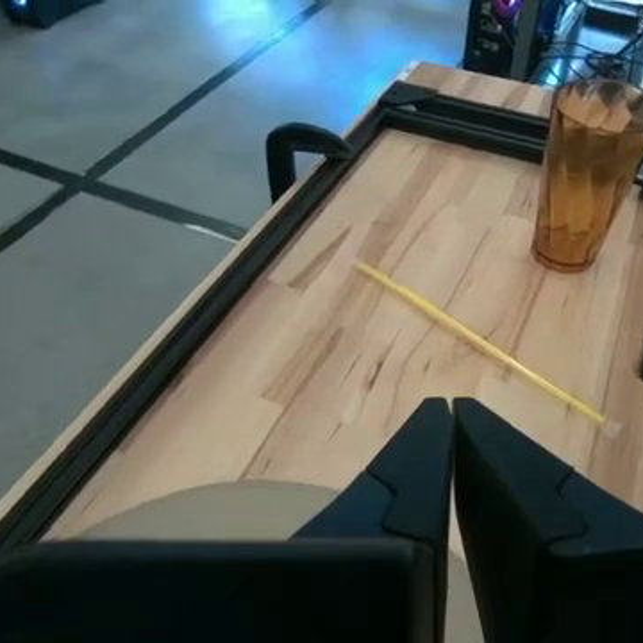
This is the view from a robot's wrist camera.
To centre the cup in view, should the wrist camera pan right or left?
right
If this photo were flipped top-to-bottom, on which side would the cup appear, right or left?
right
